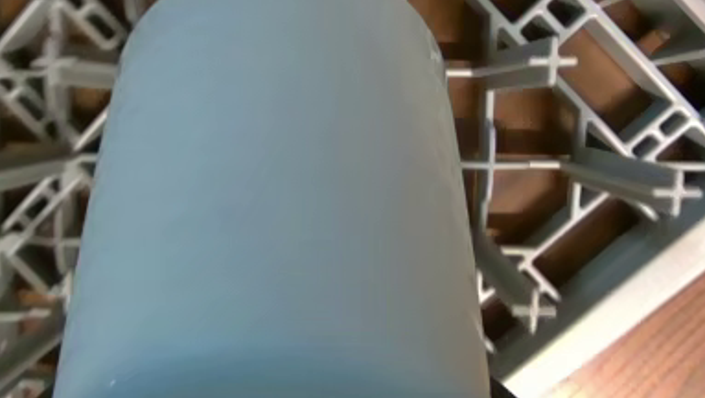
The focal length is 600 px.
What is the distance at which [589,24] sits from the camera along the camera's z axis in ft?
0.83

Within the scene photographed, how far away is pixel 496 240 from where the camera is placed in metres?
0.28

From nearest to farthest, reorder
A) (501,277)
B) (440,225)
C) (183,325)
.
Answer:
(183,325), (440,225), (501,277)

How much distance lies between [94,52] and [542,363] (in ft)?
0.77

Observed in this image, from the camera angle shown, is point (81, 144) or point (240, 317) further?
point (81, 144)

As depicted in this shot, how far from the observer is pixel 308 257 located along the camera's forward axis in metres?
0.07

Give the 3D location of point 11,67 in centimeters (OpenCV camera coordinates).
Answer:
(-15.3, -5.9, 25.3)

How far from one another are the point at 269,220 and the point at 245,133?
0.048 feet

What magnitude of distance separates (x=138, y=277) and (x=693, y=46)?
8.63 inches

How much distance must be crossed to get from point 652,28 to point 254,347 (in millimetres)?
245

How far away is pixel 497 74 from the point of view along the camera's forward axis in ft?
0.76

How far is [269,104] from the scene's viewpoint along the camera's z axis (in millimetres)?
86

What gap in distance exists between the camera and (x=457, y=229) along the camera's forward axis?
0.09 meters

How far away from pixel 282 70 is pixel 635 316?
0.722ft

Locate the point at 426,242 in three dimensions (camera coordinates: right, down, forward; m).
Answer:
(0.010, 0.006, 0.084)

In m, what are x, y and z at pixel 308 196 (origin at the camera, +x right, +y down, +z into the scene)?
(-0.006, 0.000, 0.078)

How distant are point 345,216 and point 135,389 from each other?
33 mm

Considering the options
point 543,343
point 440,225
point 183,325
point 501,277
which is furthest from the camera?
point 543,343

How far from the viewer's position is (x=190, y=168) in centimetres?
8.1

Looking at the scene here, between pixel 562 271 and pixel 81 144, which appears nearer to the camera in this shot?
pixel 81 144

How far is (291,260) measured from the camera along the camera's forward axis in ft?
0.24

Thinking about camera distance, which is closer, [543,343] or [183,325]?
[183,325]

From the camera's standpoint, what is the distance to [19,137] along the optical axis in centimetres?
26.1
